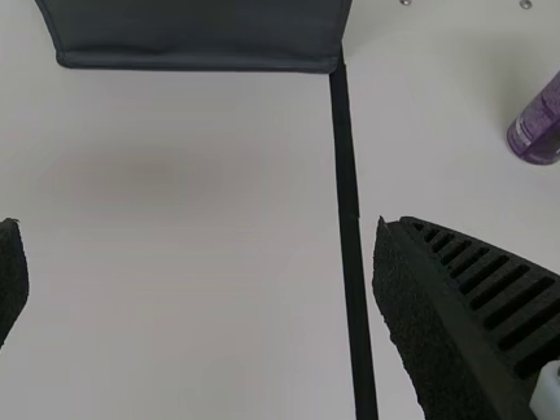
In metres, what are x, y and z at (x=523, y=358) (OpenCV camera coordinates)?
(0.034, 0.021, 0.075)

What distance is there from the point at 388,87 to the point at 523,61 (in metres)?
0.158

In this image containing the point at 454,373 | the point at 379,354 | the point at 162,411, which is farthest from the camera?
the point at 379,354

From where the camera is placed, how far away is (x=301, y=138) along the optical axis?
0.507 metres

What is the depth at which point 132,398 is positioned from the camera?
39.6 cm

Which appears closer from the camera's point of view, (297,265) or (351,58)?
(297,265)

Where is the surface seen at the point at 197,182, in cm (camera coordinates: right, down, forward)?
(-7.8, -2.6, 47.7)

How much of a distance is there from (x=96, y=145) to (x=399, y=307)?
438mm

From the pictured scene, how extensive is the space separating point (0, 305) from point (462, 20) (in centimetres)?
60.6

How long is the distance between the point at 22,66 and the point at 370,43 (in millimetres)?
375

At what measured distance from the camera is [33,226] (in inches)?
17.49

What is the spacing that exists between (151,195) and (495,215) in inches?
12.69

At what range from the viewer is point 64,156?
0.475 m

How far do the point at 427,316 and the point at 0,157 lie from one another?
0.485 meters

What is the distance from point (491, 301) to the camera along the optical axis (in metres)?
0.086

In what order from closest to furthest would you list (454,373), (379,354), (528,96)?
(454,373), (379,354), (528,96)

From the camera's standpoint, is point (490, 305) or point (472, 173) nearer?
point (490, 305)

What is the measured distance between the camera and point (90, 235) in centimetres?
44.6

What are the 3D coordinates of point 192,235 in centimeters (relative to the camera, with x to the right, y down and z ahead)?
(-7.9, 2.3, 45.5)

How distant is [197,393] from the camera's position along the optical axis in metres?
0.402

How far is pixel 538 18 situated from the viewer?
1.973 feet

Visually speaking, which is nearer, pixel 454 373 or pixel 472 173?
pixel 454 373

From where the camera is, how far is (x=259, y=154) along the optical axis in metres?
0.495
